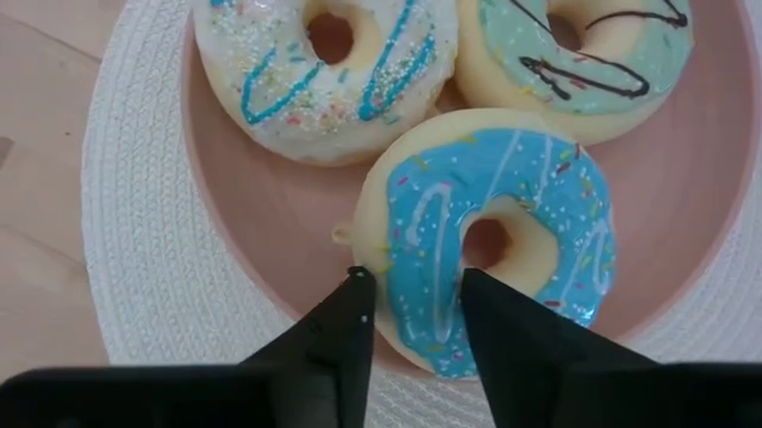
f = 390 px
Question: State whether the fingertips appear to the right or left of the pink plate seen at x=268, y=214 in the image.
Answer: right

Question: Does steering the gripper right carry it away from the blue-iced donut seen at x=494, y=232? True or false?
Answer: false

Question: Quick check: if the gripper pushes 4 cm straight ahead, do the fingertips go beyond the pink plate seen at x=268, y=214? True or false?
Answer: true

